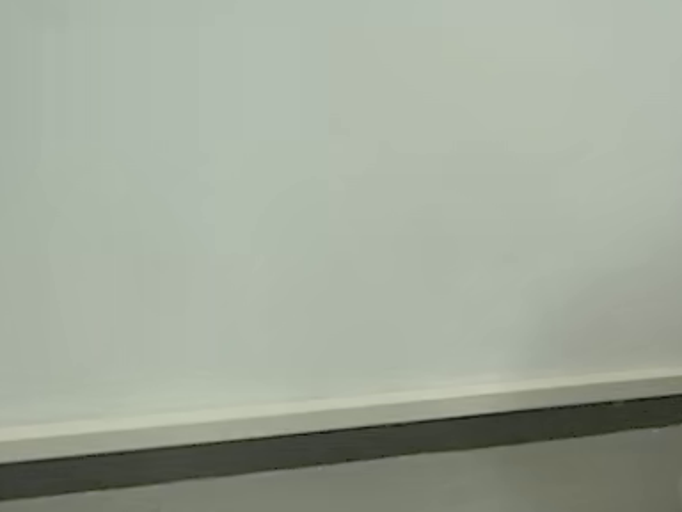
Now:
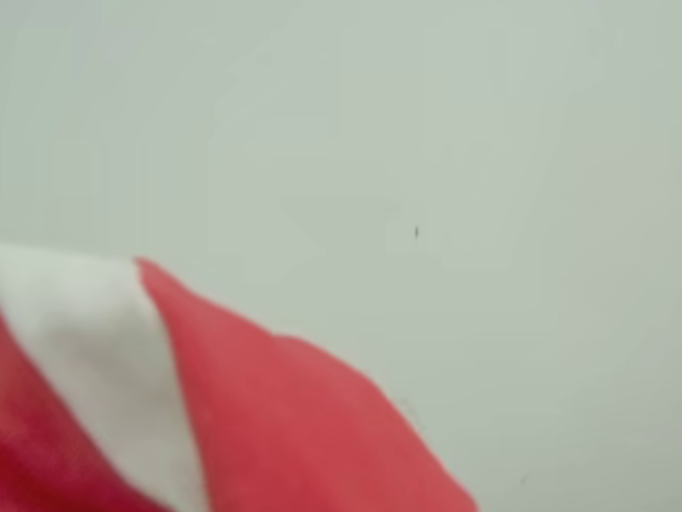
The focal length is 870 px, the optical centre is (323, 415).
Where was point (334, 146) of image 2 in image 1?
out of view
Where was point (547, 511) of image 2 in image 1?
out of view
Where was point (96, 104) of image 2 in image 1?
out of view
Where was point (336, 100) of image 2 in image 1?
out of view
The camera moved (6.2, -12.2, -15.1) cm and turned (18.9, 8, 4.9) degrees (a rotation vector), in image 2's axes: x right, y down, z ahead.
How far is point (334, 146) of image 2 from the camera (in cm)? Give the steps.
Match in image 1: out of view, so can't triangulate
Depth ~ 64.4 cm
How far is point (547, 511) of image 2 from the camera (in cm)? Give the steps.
Match in image 1: out of view, so can't triangulate
Depth ~ 89.3 cm
